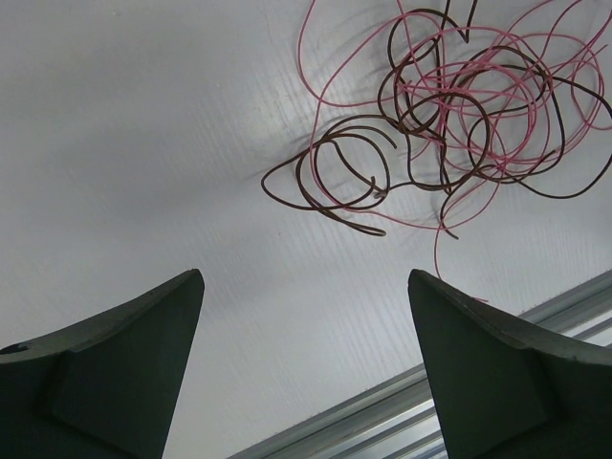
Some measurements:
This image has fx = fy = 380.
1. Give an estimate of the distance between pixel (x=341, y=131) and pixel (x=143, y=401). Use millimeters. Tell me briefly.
The vector from pixel (x=341, y=131) to pixel (x=143, y=401) has a length of 187 millimeters.
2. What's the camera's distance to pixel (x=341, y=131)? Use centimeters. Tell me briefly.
The estimated depth of pixel (x=341, y=131) from the camera is 23.3 centimeters.
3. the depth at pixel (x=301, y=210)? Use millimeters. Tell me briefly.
The z-distance from the camera to pixel (x=301, y=210) is 246 millimeters.
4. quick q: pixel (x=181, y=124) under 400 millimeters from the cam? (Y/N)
Y
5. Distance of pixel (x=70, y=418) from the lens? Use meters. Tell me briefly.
Measured from the camera, pixel (x=70, y=418) is 0.069 meters away.
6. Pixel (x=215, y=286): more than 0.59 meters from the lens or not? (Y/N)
N
